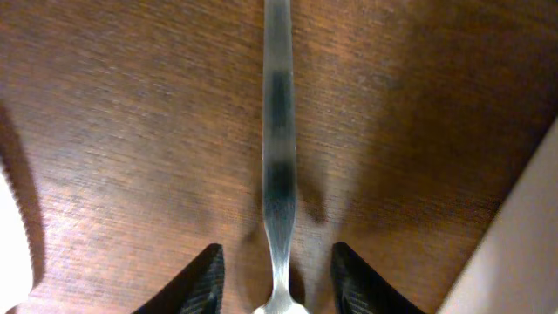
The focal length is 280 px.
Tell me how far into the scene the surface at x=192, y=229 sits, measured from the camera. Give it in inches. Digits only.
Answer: 4.1
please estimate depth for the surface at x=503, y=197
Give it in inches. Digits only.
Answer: 4.1
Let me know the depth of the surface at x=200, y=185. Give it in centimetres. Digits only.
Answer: 9.9
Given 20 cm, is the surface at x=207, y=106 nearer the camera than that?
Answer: yes
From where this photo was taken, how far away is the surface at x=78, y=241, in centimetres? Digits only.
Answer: 10.4
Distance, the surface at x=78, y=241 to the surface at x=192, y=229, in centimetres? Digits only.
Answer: 4.3
